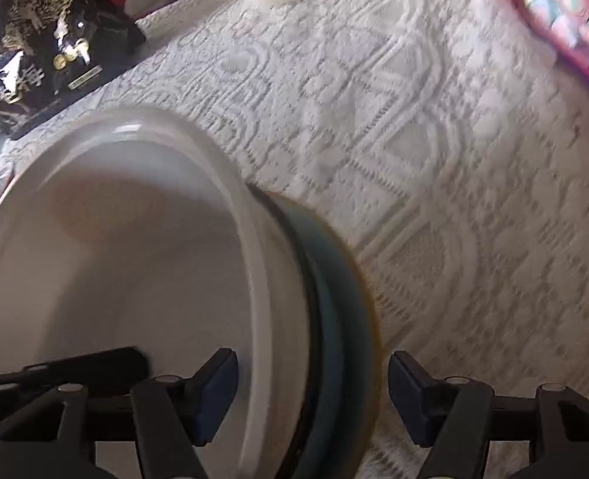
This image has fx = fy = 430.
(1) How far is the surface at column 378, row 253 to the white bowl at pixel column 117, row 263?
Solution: 5.0 inches
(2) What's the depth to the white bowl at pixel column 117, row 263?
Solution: 5.8 inches
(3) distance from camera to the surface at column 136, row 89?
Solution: 16.3 inches
